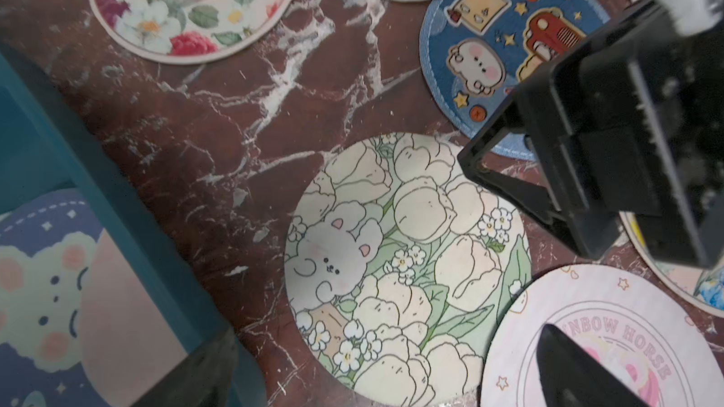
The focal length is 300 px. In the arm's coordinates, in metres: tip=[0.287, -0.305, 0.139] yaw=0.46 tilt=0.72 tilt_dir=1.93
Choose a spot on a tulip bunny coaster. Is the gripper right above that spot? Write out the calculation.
Tulip bunny coaster: at (403, 267)
Going straight down, the gripper lands at: (370, 286)
Gap right in the picture ~ 0.024 m
Gap up in the picture ~ 0.013 m
Picture right, in the arm's axes = (cos(yaw), sin(yaw)) = (cos(0.46), sin(0.46)) = (0.896, 0.444)
Picture up, in the arm's axes = (-sin(yaw), cos(yaw)) = (-0.444, 0.896)
Move = gap right * picture right + gap up * picture up = 0.024 * (0.896, 0.444) + 0.013 * (-0.444, 0.896) = (0.016, 0.022) m
Goal = tip + move = (0.287, -0.305) + (0.016, 0.022) = (0.303, -0.283) m
Length of the move = sqrt(0.016**2 + 0.022**2) = 0.027 m
Lined up (within 0.02 m)? 0.027 >= 0.02, so no
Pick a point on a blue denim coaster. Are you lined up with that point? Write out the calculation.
Blue denim coaster: at (483, 50)
Going straight down, the gripper lands at: (370, 286)
Gap right in the picture ~ 0.097 m
Gap up in the picture ~ 0.181 m
Picture right, in the arm's axes = (cos(yaw), sin(yaw)) = (cos(0.46), sin(0.46)) = (0.896, 0.444)
Picture up, in the arm's axes = (-sin(yaw), cos(yaw)) = (-0.444, 0.896)
Move = gap right * picture right + gap up * picture up = 0.097 * (0.896, 0.444) + 0.181 * (-0.444, 0.896) = (0.007, 0.205) m
Goal = tip + move = (0.287, -0.305) + (0.007, 0.205) = (0.294, -0.100) m
Length of the move = sqrt(0.007**2 + 0.205**2) = 0.205 m
Lined up (within 0.02 m)? 0.205 >= 0.02, so no
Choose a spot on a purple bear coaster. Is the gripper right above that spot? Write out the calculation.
Purple bear coaster: at (33, 295)
Going straight down, the gripper lands at: (370, 286)
Gap right in the picture ~ -0.212 m
Gap up in the picture ~ -0.001 m
Picture right, in the arm's axes = (cos(yaw), sin(yaw)) = (cos(0.46), sin(0.46)) = (0.896, 0.444)
Picture up, in the arm's axes = (-sin(yaw), cos(yaw)) = (-0.444, 0.896)
Move = gap right * picture right + gap up * picture up = -0.212 * (0.896, 0.444) + (-0.001) * (-0.444, 0.896) = (-0.190, -0.095) m
Goal = tip + move = (0.287, -0.305) + (-0.190, -0.095) = (0.097, -0.400) m
Length of the move = sqrt((-0.190)**2 + (-0.095)**2) = 0.212 m
Lined up (within 0.02 m)? 0.212 >= 0.02, so no
